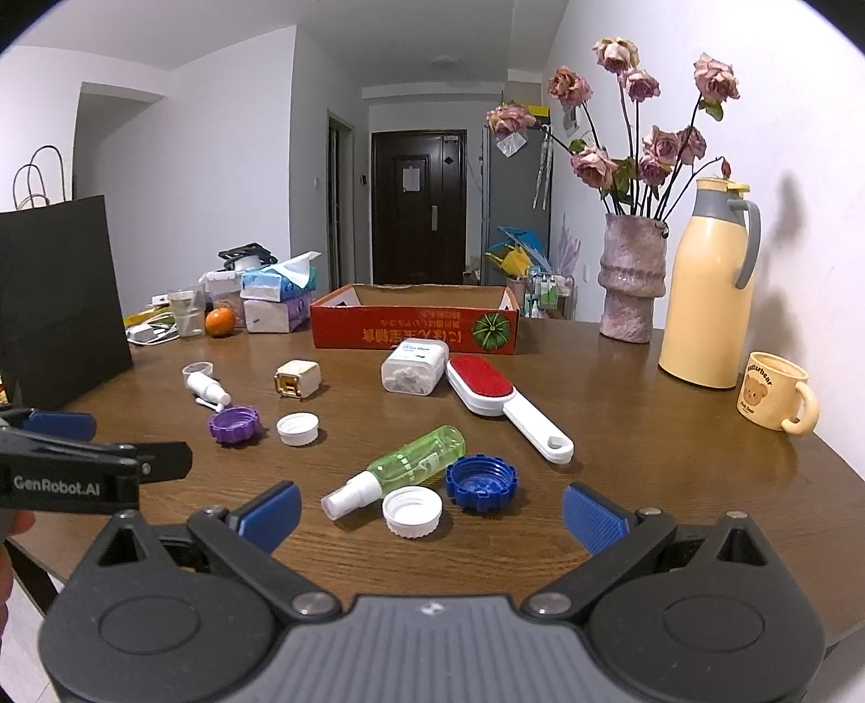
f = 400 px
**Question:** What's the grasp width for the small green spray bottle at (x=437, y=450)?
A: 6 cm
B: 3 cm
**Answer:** B

